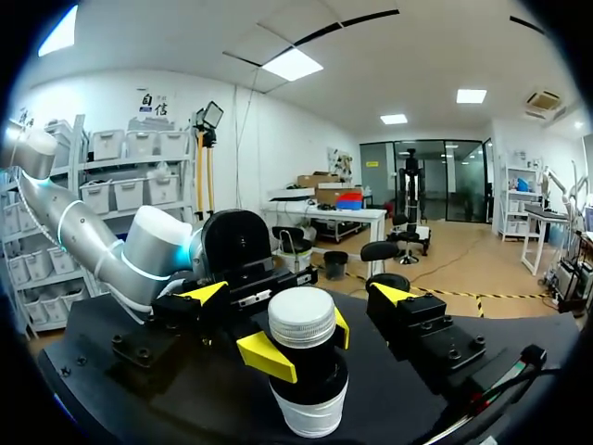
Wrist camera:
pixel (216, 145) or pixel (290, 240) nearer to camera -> Pixel (290, 240)
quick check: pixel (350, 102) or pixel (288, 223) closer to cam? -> Pixel (288, 223)
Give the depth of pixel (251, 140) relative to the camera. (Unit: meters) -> 2.56m
